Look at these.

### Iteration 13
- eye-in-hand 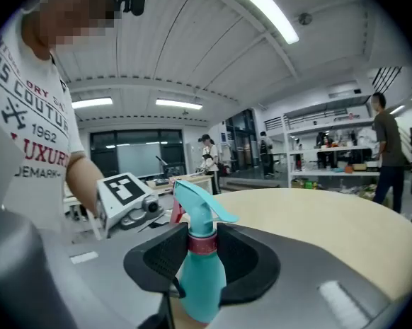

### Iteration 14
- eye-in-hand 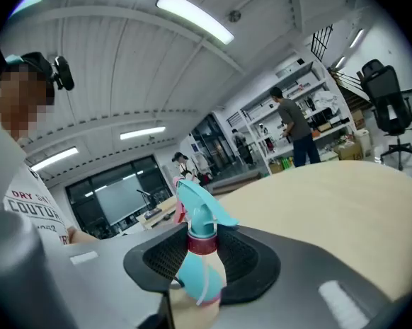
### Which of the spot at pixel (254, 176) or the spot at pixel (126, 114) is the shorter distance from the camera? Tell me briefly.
It looks like the spot at pixel (126, 114) is nearer.

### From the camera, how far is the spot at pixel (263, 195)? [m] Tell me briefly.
Close to 0.51 m.

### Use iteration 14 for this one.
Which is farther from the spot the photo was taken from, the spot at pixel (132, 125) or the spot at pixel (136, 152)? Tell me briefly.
That would be the spot at pixel (136, 152).

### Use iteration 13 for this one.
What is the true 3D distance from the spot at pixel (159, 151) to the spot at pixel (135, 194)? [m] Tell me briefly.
~4.31 m

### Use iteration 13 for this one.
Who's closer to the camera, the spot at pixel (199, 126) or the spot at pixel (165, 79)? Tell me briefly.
The spot at pixel (165, 79), it seems.

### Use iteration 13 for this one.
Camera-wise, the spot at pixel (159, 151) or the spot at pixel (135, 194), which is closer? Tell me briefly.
The nearer one is the spot at pixel (135, 194).

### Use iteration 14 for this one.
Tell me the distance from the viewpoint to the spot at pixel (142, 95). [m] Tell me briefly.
Depth: 1.77 m.

